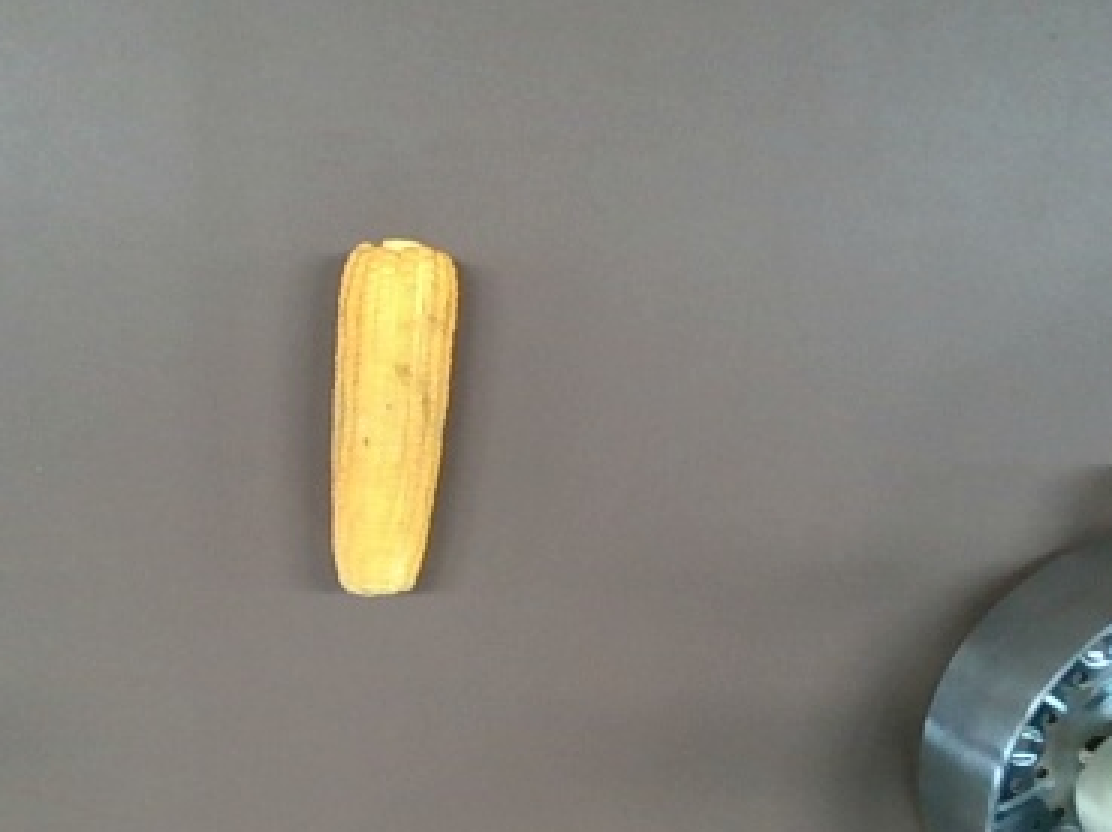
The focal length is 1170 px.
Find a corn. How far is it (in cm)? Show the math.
Pixel: (396, 281)
Opposite edges: (378, 596), (402, 241)
Size in the image = √((402 - 378)² + (596 - 241)²) = 356 px
Real size ≈ 15.6 cm
Depth = focal length × real size / size in the image = 1170 × 15.6 / 356 = 51.3 cm
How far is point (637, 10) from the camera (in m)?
0.507
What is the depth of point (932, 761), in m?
0.576
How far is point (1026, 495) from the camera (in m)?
0.563
